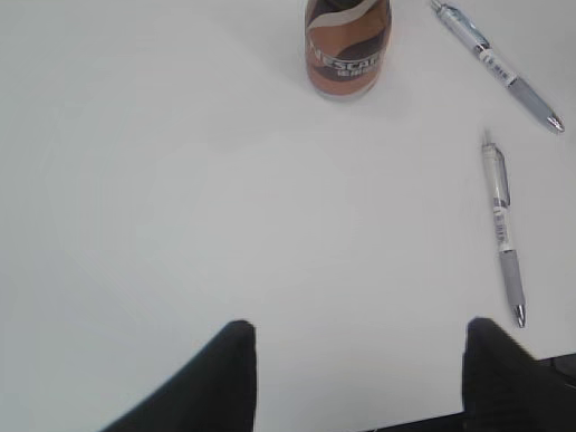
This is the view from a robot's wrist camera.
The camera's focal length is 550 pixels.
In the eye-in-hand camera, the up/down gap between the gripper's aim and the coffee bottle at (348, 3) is 7.2 cm up.
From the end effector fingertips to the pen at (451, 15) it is 38.4 cm.
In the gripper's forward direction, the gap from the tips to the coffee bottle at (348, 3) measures 23.7 cm.
